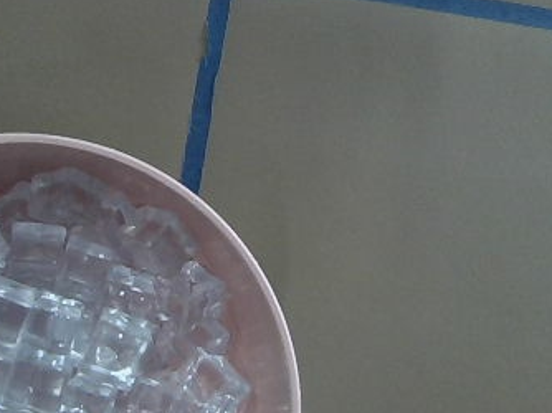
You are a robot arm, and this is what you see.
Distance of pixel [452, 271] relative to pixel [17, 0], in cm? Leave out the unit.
24.9

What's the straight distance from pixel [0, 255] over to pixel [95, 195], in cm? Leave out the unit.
4.6

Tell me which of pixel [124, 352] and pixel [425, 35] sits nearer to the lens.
pixel [124, 352]

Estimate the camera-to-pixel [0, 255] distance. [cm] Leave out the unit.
30.6

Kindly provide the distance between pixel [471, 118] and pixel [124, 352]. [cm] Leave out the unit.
20.1

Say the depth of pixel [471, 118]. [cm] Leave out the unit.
38.4

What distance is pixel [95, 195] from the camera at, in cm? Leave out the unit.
31.6

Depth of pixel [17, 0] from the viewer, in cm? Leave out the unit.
35.4

